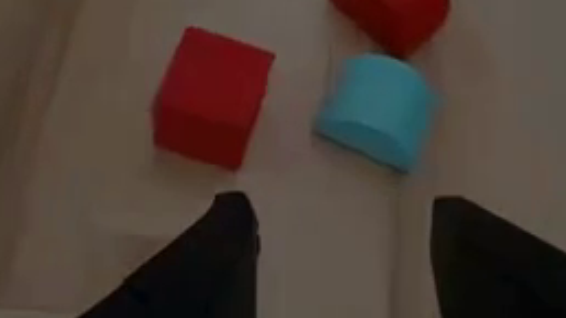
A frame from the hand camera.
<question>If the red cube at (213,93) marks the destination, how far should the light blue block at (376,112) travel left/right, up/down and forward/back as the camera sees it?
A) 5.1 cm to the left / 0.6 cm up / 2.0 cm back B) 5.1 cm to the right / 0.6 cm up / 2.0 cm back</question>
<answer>A</answer>
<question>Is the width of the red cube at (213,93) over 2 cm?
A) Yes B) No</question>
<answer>A</answer>
